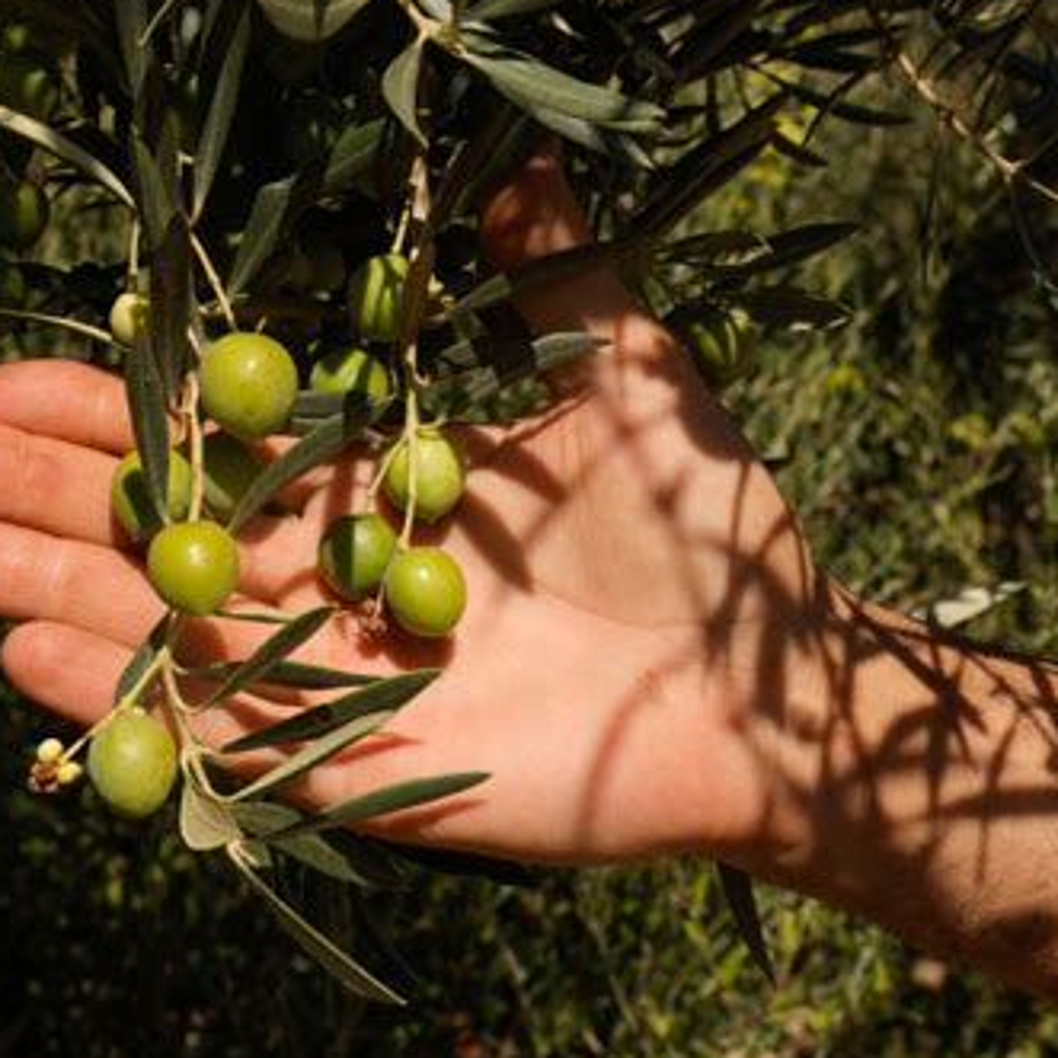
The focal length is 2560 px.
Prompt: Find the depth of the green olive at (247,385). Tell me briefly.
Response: Roughly 48.7 cm.

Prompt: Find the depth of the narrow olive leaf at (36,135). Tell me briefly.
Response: Roughly 49.0 cm.

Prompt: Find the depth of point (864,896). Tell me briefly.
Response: Roughly 66.4 cm.

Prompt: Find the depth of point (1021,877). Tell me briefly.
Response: Roughly 66.0 cm.

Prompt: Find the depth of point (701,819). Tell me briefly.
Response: Roughly 65.3 cm.

